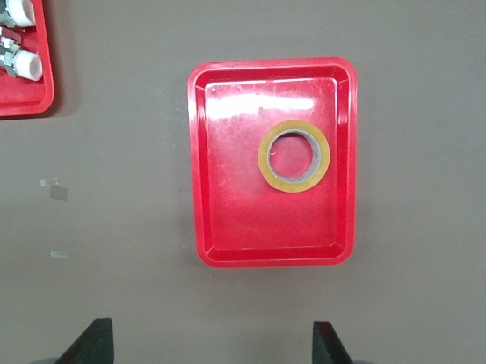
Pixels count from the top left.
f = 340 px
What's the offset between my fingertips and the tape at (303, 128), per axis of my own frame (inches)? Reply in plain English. 4.4 in right, 5.3 in up and 14.5 in forward to reach the tape at (303, 128).
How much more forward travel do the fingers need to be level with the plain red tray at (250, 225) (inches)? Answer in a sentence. The plain red tray at (250, 225) is 16.9 in ahead.
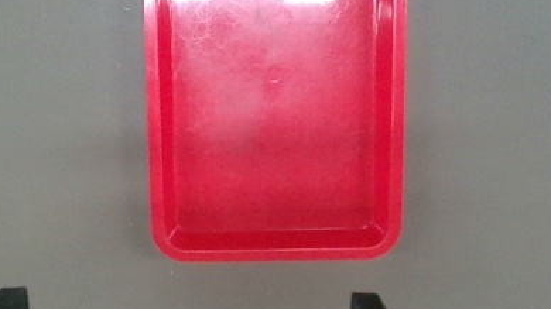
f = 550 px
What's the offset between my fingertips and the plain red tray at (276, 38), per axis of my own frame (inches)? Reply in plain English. 2.5 in right, 3.2 in up and 16.7 in forward to reach the plain red tray at (276, 38).
